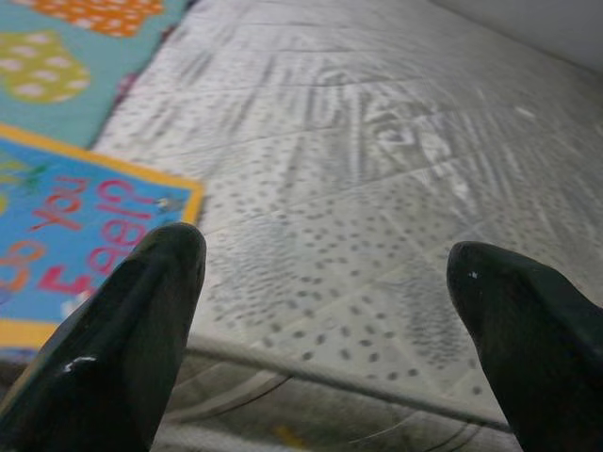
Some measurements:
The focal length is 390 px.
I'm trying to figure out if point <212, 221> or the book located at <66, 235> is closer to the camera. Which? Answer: the book located at <66, 235>
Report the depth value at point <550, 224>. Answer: about 19.3 inches
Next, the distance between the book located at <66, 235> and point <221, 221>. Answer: about 4.2 inches
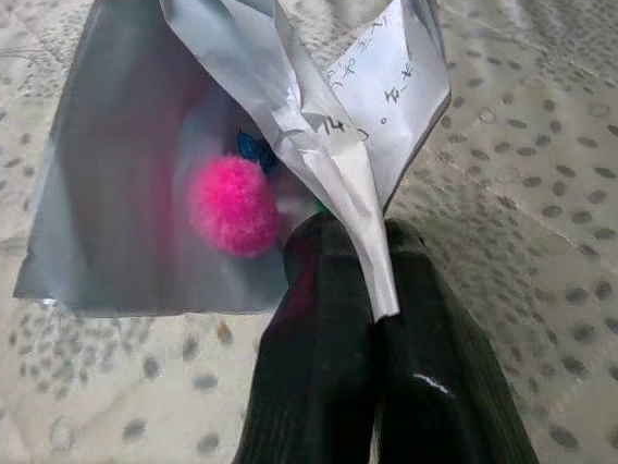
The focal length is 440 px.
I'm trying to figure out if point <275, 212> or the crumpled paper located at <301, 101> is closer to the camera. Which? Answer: the crumpled paper located at <301, 101>
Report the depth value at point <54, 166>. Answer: about 2.9 inches
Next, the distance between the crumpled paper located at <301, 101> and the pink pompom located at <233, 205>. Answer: about 1.1 inches
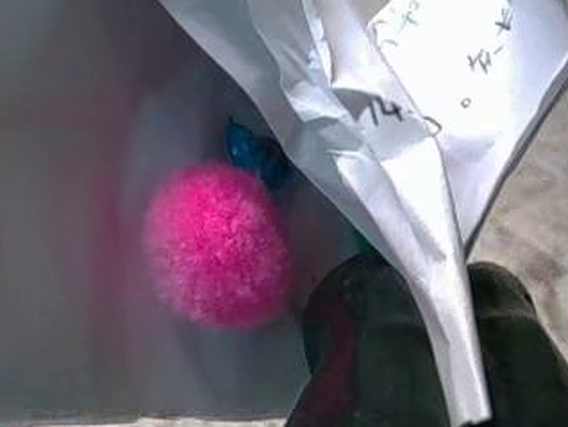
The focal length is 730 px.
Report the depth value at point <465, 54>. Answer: about 4.3 inches
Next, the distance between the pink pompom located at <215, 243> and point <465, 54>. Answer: about 1.9 inches
